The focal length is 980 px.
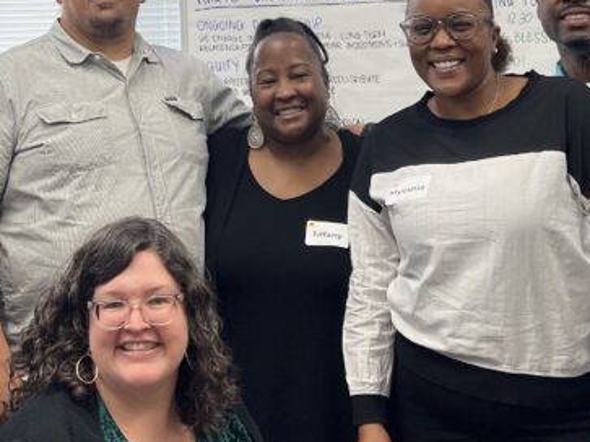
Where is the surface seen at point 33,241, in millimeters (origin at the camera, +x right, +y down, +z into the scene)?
(-585, 45, 2133)

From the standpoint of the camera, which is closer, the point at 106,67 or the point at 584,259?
the point at 584,259

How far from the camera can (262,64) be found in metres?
2.21

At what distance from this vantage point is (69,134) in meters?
2.17

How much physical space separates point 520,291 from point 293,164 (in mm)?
611

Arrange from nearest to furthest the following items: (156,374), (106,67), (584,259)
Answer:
(156,374) → (584,259) → (106,67)

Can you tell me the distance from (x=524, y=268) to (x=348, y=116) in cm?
158

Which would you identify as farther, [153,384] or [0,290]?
[0,290]

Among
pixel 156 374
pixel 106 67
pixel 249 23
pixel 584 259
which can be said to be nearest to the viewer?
pixel 156 374

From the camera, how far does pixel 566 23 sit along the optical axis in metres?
2.68

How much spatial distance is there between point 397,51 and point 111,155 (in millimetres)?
1533

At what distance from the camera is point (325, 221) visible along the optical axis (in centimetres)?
216

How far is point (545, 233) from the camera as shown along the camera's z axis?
1888 mm

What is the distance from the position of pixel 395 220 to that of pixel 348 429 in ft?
1.55

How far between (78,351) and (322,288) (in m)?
0.70

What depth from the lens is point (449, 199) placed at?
1.92 metres

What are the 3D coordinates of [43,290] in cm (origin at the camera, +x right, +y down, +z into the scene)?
(-56, 15, 213)

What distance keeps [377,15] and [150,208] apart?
1.56 metres

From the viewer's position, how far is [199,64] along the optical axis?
247cm

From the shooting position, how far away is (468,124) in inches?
79.0

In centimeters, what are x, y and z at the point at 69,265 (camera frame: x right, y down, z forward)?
(-38, 8, 162)

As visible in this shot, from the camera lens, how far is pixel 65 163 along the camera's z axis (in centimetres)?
215

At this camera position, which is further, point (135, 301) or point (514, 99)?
point (514, 99)
